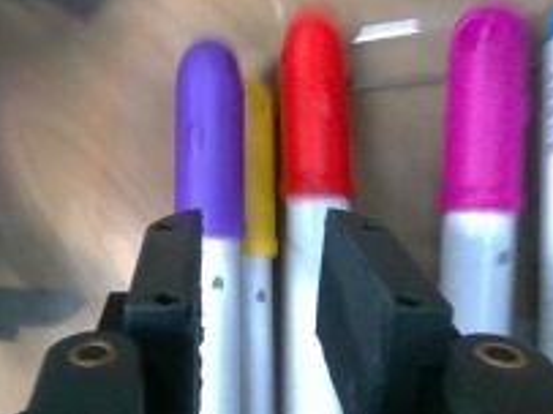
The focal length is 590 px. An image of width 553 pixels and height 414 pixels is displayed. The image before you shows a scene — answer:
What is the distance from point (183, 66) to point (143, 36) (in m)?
0.055

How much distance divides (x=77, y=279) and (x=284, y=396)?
79 millimetres

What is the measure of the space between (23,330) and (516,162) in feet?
0.504

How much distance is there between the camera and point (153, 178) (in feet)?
0.590

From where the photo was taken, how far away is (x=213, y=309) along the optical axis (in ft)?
0.442

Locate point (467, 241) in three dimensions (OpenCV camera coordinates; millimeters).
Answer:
(40, 8, 133)

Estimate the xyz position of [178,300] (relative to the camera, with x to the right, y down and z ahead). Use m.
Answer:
(-0.013, 0.012, 0.075)

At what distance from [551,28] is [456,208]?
0.142ft

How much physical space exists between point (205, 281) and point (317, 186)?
3.5cm

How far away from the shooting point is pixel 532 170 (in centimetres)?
14.6

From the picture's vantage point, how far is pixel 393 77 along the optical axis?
0.527 ft

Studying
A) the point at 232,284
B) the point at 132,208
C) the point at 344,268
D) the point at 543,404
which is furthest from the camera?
the point at 132,208

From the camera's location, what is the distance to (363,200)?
16.0 centimetres

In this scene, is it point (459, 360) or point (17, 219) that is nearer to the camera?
point (459, 360)

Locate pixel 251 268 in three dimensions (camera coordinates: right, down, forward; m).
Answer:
(-0.006, 0.015, 0.145)

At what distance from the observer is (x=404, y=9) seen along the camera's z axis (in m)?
0.161

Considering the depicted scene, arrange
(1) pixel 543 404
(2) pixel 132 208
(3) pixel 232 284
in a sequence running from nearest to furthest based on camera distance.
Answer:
(1) pixel 543 404
(3) pixel 232 284
(2) pixel 132 208

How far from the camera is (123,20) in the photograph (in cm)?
18.8

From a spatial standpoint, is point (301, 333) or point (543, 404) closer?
point (543, 404)

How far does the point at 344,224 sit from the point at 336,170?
0.047 m

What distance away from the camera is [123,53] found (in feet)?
0.615

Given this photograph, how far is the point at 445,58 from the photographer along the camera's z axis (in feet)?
0.516

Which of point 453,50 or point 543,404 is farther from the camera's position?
point 453,50
